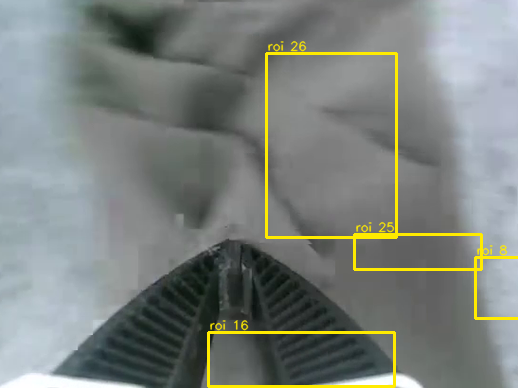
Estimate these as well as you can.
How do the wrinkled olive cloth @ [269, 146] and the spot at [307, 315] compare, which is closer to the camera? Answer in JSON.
{"answer": "spot at [307, 315]"}
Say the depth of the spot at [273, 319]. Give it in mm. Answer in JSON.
{"answer_mm": 98}
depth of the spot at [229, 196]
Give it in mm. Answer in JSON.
{"answer_mm": 137}
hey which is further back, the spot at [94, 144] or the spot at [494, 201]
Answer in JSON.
{"answer": "spot at [494, 201]"}
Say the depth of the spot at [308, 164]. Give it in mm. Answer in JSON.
{"answer_mm": 137}
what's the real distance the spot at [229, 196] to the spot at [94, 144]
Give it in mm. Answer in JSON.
{"answer_mm": 45}
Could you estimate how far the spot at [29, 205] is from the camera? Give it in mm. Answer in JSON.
{"answer_mm": 145}
